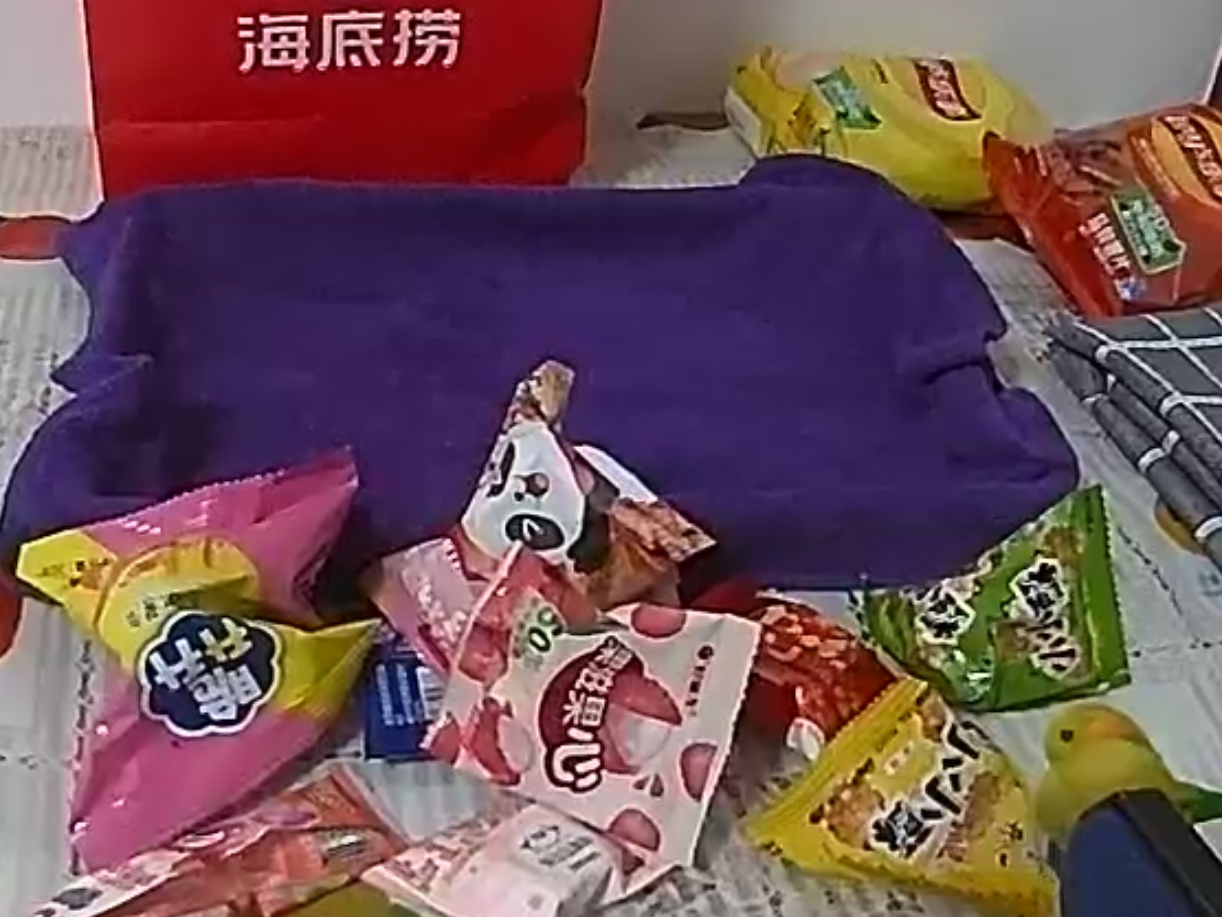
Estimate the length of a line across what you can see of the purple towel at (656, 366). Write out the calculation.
Physical size ~ 33.4 cm
Edges: (77, 347), (996, 378)
Apparent size = sqrt((996 - 77)**2 + (378 - 347)**2) = 920 px
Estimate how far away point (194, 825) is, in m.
0.34
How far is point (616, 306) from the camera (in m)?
0.56
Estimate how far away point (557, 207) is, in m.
0.57
